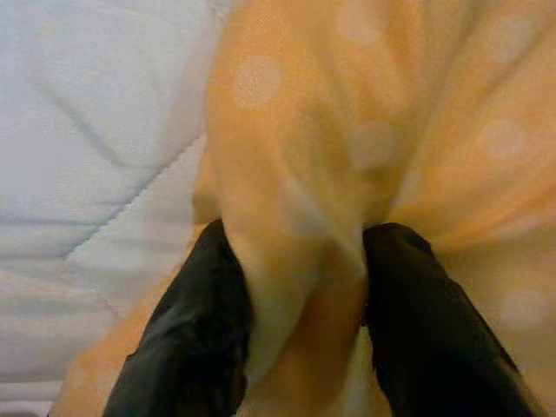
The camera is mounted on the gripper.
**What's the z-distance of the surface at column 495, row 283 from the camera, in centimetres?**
Around 8.9 centimetres.

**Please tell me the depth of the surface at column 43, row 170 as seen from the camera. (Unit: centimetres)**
Around 9.7 centimetres.

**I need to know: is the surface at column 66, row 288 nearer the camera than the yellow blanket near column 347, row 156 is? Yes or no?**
No.

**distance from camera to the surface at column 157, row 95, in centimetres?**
Around 9.5 centimetres.

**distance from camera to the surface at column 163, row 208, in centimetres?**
Around 10.2 centimetres.

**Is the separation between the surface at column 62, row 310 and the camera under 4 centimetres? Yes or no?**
No.

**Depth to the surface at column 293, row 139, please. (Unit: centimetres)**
Around 6.7 centimetres.

